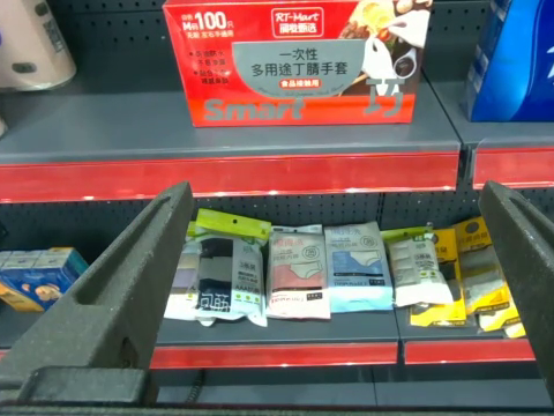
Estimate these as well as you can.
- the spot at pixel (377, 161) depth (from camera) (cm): 37.2
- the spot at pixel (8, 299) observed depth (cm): 74.2
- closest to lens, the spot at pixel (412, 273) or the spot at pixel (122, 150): spot at pixel (122, 150)
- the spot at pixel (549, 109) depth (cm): 37.6
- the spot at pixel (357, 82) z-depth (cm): 37.4
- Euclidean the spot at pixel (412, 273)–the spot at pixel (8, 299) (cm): 78.0
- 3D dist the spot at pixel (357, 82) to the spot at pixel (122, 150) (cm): 25.0
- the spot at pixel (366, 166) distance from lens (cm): 37.5
